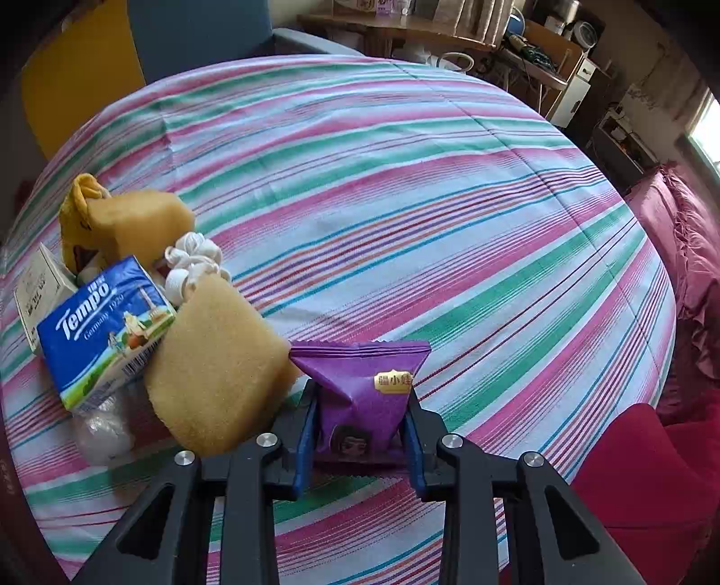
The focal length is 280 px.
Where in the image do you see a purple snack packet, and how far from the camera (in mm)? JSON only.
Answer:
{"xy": [360, 387], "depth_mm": 92}

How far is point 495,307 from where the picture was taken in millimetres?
155

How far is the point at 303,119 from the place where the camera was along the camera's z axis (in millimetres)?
215

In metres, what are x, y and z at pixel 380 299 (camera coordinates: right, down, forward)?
(0.012, -0.009, 0.152)

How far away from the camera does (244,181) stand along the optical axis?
0.596 ft

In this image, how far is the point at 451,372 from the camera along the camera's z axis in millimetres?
138

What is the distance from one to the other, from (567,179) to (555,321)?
21.1 centimetres

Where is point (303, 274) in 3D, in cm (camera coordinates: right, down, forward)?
(-3.1, -2.3, 15.5)

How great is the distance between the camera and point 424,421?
0.286ft

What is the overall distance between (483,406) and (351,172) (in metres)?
0.182

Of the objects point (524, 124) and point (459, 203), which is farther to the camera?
point (524, 124)

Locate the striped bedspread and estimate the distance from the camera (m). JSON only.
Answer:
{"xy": [405, 179], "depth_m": 0.191}

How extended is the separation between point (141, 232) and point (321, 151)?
15.0 centimetres

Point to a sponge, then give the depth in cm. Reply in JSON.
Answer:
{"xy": [216, 374], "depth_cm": 9.7}

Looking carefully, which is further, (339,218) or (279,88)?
(279,88)

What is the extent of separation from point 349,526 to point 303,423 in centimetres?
7.1

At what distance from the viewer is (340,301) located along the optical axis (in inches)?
5.93

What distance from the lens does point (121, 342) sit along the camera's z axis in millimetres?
85

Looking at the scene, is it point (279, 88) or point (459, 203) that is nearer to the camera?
point (459, 203)

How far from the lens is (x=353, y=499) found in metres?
0.111
